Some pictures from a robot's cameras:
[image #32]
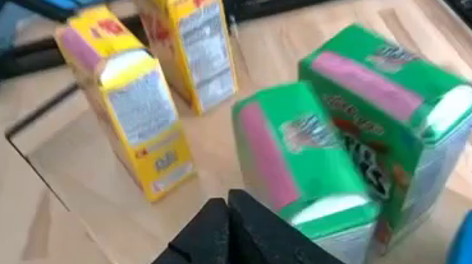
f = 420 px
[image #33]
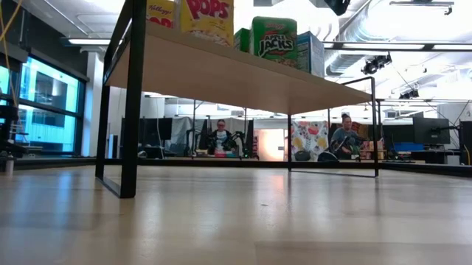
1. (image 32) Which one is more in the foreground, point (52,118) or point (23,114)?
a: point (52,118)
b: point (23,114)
a
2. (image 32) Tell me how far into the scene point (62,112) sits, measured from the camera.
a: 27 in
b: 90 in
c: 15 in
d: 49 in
c
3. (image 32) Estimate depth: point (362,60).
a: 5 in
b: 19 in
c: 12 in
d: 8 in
d
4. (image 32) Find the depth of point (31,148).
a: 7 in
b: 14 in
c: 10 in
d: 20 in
b
